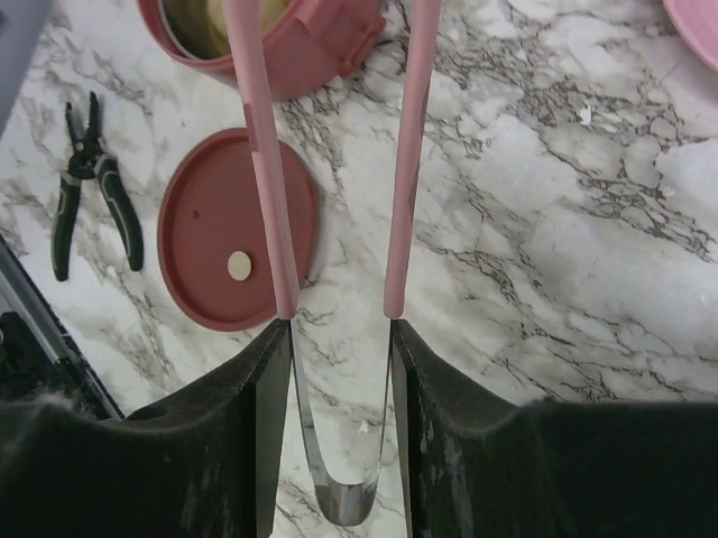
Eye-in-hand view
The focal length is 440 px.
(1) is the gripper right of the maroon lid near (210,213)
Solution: yes
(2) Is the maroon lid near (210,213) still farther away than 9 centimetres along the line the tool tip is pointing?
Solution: yes
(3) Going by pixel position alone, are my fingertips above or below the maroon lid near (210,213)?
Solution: below
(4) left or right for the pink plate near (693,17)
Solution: right
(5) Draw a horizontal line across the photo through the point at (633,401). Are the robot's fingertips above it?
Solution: yes
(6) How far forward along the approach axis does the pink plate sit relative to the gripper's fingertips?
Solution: 12.9 centimetres
